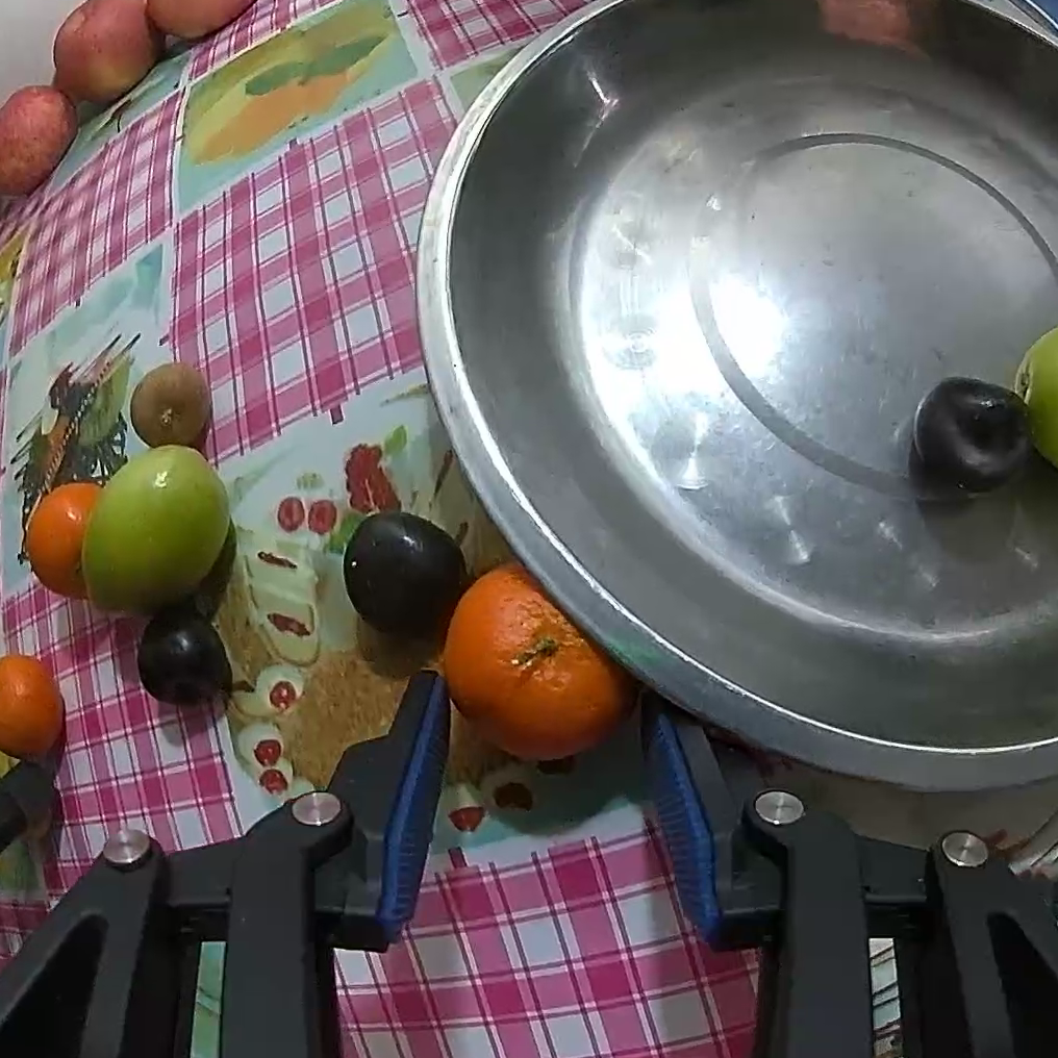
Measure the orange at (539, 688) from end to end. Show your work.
Physical span ~ 3.6 cm
Endpoints: (457, 606), (594, 743)
Span in the image = sqrt((594 - 457)**2 + (743 - 606)**2) = 194 px
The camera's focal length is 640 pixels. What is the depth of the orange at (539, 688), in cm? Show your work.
Depth = focal length * physical span / span in the image = 640 * 3.6 / 194 = 11.9 cm
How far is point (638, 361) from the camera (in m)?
0.150
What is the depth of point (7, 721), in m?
0.150
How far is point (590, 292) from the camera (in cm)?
15.6
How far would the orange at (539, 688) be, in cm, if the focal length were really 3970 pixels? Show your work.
Depth = focal length * physical span / span in the image = 3970 * 3.6 / 194 = 73.7 cm
